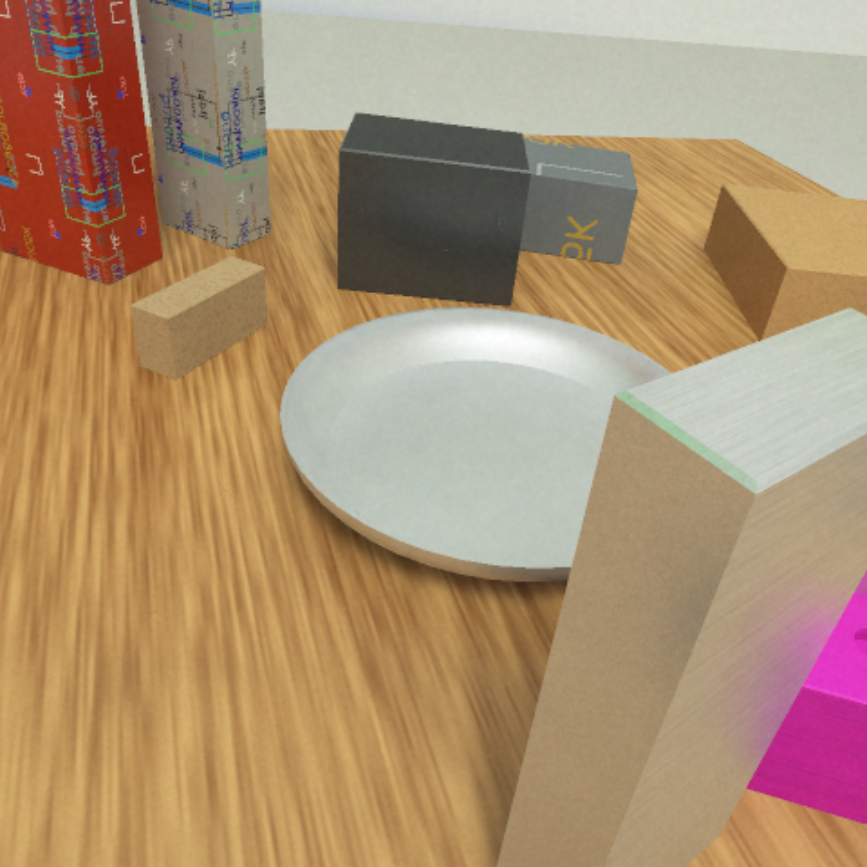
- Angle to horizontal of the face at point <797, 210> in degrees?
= 0
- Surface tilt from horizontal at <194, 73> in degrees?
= 90
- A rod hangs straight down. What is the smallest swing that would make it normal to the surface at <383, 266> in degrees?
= 90
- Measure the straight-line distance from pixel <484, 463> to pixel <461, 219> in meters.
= 0.123
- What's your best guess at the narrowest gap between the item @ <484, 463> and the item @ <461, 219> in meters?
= 0.039
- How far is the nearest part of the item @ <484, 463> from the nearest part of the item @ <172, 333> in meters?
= 0.042
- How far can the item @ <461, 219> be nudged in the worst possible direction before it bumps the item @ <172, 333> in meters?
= 0.043
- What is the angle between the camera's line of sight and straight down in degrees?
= 54
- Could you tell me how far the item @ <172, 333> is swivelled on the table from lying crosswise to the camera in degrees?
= 62
